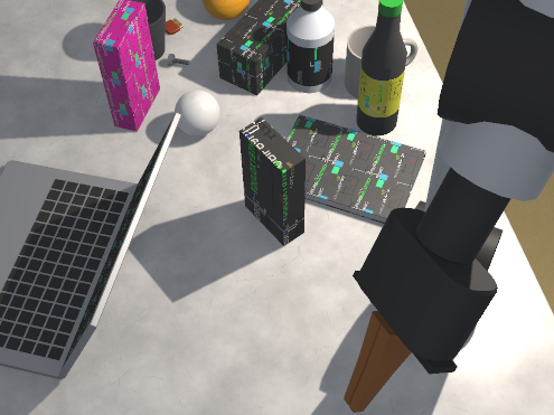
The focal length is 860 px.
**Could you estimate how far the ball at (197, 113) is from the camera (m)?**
1.223 m or so.

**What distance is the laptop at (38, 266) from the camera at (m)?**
Roughly 1.132 m.

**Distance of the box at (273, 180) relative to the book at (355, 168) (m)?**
My estimate is 0.192 m.

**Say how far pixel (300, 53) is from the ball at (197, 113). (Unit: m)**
approx 0.175 m

